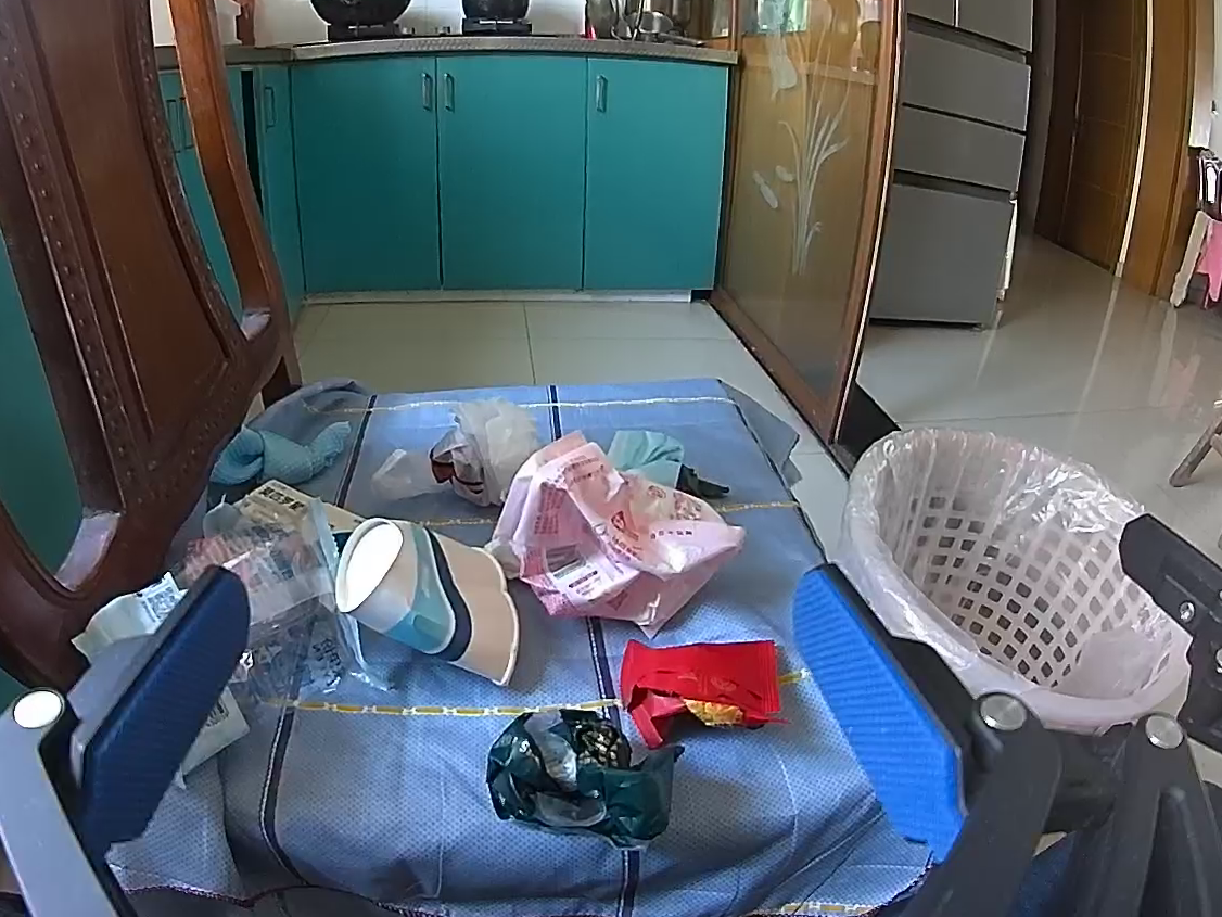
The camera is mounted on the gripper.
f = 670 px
Prompt: Could a parallel gripper set to 60mm close around the pink plastic bag located at [611, 539]? (Y/N)
Response: N.

Prompt: the depth at the blue cloth located at [437, 816]?
Response: 258mm or so.

Prompt: I need to know which of the dark green crumpled wrapper located at [573, 786] and the tipped paper cup located at [427, 599] is farther from the camera.
Response: I'd go with the tipped paper cup.

Prompt: Depth-wise, which is further back, the pink plastic bag located at [611, 539] or the red packet located at [700, 677]?
Response: The pink plastic bag is the more distant one.

Prompt: How far would I have to move to get from the dark green crumpled wrapper located at [573, 786] to the red packet located at [700, 677] in a straight line?
Response: Around 85mm, point to point.

